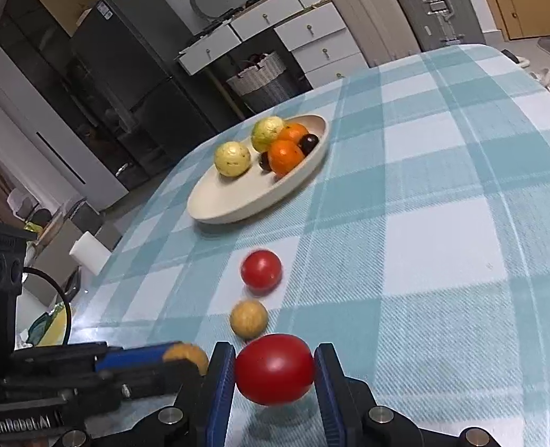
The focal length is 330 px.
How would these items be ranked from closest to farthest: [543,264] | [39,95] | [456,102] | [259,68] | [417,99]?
[543,264]
[456,102]
[417,99]
[259,68]
[39,95]

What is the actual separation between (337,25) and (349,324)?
1.688 m

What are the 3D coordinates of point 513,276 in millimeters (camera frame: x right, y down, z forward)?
(132, 23, 143)

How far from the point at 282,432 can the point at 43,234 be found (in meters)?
1.435

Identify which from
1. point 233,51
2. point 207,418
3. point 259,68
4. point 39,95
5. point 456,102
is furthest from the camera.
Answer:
point 39,95

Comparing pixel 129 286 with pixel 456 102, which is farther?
pixel 129 286

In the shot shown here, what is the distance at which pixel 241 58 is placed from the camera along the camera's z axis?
2130mm

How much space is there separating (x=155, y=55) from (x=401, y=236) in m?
2.146

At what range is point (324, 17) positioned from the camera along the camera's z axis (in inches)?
56.14

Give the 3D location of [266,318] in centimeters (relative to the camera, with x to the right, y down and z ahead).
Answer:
(-0.6, 6.3, 20.9)

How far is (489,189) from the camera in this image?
196 millimetres

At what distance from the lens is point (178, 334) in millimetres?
265

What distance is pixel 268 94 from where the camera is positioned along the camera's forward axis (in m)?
1.851

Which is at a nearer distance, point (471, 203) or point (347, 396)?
point (347, 396)

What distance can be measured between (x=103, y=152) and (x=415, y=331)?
3.201 metres

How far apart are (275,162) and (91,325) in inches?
13.09

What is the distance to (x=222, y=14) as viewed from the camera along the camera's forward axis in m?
1.925

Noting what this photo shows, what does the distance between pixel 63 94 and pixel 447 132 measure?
3.103 m

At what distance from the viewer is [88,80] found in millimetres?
2167

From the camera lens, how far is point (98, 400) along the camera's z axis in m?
0.116

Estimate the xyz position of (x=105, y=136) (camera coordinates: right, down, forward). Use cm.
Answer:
(-151.6, -84.6, 259.3)

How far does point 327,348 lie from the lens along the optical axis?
0.109m

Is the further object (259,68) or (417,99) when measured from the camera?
(259,68)
